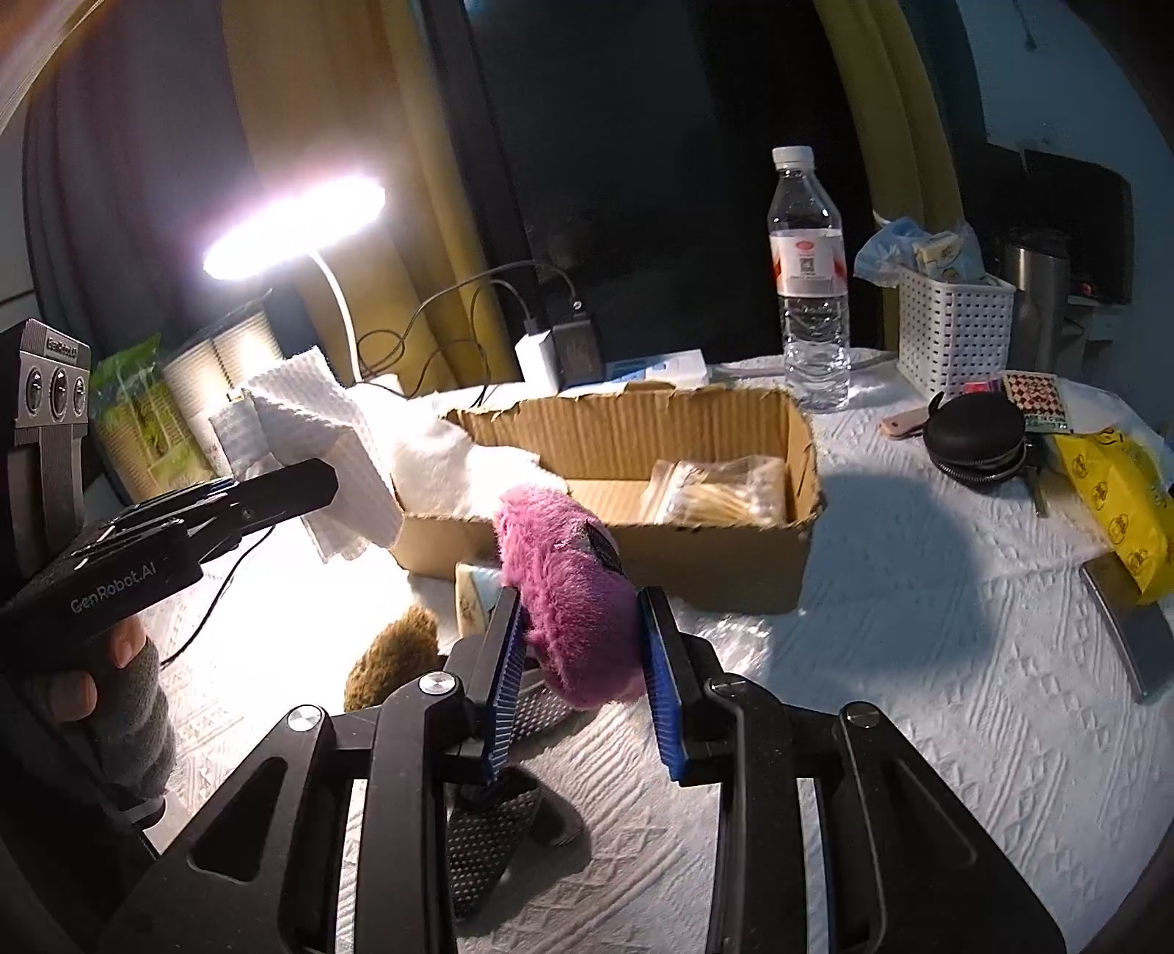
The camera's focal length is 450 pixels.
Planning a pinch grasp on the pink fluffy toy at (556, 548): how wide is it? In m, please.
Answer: about 0.026 metres
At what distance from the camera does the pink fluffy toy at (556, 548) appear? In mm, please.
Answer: about 115 millimetres
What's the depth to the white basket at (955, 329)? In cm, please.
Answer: about 26.8 centimetres
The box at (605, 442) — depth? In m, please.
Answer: about 0.324 metres
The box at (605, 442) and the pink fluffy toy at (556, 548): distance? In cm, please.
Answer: about 21.5 centimetres
